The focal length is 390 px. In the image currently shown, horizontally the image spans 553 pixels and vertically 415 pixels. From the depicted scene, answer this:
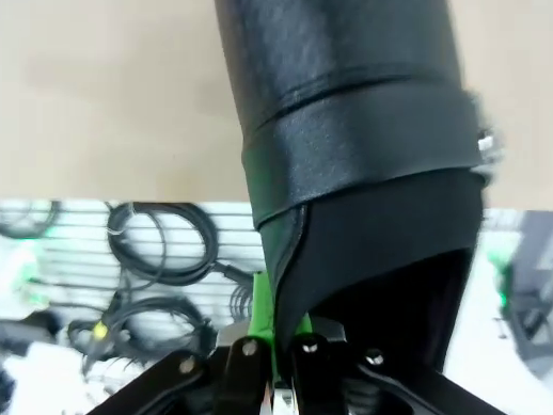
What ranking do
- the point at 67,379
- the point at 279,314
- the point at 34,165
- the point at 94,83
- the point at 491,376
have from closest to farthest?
the point at 279,314
the point at 94,83
the point at 34,165
the point at 491,376
the point at 67,379

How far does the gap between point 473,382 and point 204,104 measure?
42.8 centimetres

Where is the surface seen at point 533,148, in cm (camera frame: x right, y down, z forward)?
(25.0, -5.8, 31.6)

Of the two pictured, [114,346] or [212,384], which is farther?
[114,346]

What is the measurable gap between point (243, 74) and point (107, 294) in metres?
0.671

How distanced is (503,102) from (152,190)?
13.37 inches

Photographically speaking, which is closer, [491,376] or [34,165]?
[34,165]

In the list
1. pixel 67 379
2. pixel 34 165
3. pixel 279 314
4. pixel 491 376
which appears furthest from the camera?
pixel 67 379

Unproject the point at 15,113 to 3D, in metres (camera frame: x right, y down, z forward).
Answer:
(-0.262, -0.095, 0.318)

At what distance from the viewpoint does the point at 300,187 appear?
0.317 feet

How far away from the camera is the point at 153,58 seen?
290 mm

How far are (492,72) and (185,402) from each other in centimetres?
32.6

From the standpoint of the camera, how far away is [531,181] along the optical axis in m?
0.337

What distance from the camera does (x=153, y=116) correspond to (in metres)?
0.321

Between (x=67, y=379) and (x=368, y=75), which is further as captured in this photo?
(x=67, y=379)

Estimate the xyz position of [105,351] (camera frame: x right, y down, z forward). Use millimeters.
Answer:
(-369, 309, 738)

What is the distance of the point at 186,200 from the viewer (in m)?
0.368

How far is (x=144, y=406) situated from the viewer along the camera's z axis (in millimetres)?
82

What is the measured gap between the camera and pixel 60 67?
0.961ft

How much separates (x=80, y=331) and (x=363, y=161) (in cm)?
85.9

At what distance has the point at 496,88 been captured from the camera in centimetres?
28.7

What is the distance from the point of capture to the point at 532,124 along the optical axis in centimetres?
30.3

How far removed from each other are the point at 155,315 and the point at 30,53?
53.2cm
